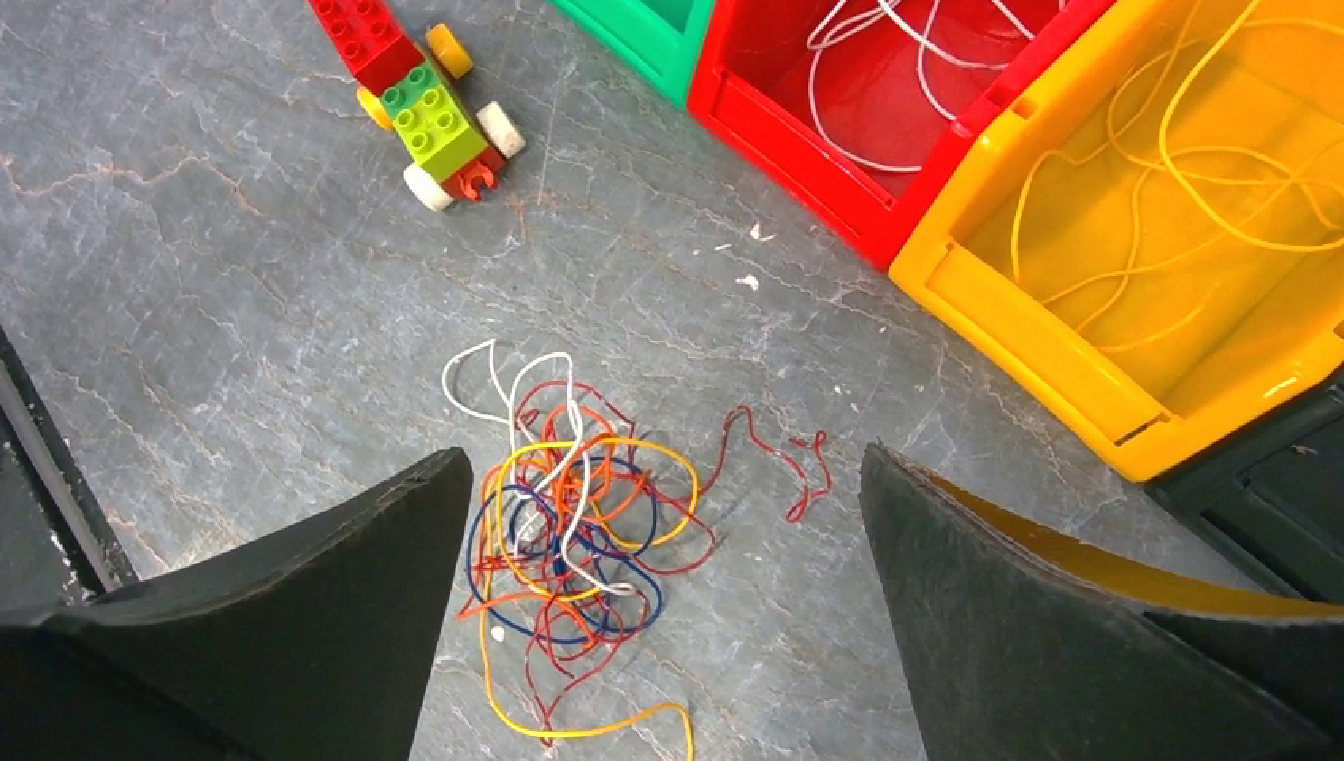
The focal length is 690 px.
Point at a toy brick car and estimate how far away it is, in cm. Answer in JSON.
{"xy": [463, 146], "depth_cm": 33.2}
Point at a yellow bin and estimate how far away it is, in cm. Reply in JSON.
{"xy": [1122, 252], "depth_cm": 28.4}
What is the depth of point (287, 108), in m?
0.42
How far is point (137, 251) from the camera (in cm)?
42.9
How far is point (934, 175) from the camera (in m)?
0.25
